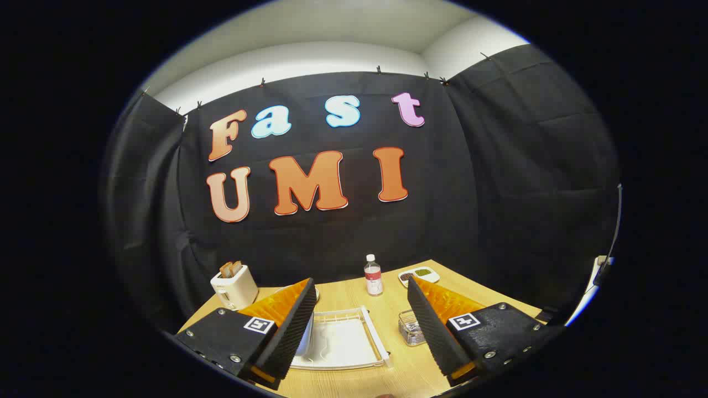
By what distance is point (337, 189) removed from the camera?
0.80 meters

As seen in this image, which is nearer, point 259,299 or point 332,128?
point 259,299

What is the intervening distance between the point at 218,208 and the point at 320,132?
0.68m

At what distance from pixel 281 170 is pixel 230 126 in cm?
46.6

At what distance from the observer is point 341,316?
0.46 metres

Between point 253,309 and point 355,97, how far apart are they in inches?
40.69

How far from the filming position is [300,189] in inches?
30.51

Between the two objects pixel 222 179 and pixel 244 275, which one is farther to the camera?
pixel 222 179

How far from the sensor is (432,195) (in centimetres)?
86.9

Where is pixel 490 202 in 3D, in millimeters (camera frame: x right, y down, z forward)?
(708, -24, 784)

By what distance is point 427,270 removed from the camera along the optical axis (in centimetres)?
67.9

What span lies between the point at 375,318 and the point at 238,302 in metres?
0.46

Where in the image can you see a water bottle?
(373, 275)

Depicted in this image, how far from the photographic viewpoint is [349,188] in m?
0.81

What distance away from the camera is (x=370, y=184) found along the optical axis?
2.690 ft

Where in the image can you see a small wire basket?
(410, 327)

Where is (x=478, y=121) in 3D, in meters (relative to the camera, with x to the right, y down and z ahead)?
(0.671, -0.549, 0.741)

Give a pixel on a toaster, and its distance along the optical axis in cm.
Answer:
(234, 286), 43.9 cm

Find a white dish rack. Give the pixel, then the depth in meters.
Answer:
(354, 338), 0.349 meters

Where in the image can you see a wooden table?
[398,370]

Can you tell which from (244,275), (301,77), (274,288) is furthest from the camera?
(301,77)

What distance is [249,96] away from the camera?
70.6 centimetres
